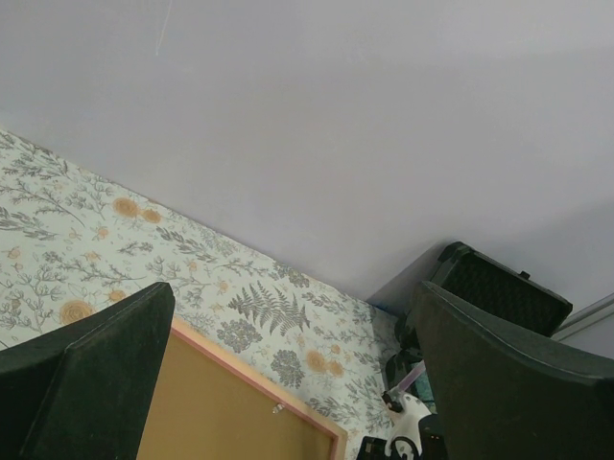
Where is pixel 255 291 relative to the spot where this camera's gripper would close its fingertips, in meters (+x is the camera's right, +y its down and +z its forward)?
(-0.081, 0.083, 0.537)

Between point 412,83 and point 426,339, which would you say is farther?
point 412,83

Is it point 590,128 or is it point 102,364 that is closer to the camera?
point 102,364

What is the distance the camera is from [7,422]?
6.2 cm

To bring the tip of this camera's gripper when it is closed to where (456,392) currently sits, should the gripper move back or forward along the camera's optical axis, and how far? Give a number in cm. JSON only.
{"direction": "back", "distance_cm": 4.0}

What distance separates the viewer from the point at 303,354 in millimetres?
660

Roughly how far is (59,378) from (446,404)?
0.097 m

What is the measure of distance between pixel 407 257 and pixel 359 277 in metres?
0.101

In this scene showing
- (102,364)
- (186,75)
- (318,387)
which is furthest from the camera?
(318,387)

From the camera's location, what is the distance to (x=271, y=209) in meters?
0.692

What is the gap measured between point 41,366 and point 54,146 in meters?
0.651

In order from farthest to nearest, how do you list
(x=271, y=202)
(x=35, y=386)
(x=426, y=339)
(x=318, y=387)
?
(x=271, y=202)
(x=318, y=387)
(x=426, y=339)
(x=35, y=386)

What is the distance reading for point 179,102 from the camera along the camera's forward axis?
1.847ft

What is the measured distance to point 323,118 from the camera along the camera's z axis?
0.582 metres

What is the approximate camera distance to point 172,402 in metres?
0.483

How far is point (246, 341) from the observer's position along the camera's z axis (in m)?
0.610

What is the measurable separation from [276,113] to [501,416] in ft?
1.758

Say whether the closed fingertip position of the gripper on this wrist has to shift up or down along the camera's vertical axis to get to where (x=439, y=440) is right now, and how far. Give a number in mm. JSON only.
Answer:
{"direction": "down", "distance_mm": 170}

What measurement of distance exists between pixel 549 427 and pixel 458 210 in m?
0.665

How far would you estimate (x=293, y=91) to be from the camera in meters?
0.554

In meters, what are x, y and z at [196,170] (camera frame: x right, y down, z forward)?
(-0.172, -0.093, 0.639)

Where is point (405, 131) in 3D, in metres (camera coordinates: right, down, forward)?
(0.141, -0.142, 0.597)

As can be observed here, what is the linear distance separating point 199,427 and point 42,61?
504mm

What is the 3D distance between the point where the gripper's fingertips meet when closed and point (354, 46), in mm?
448

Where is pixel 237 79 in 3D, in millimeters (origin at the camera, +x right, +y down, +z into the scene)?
(-92, -199, 543)

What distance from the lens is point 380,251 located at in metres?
0.760

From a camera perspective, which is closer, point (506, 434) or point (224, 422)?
point (506, 434)
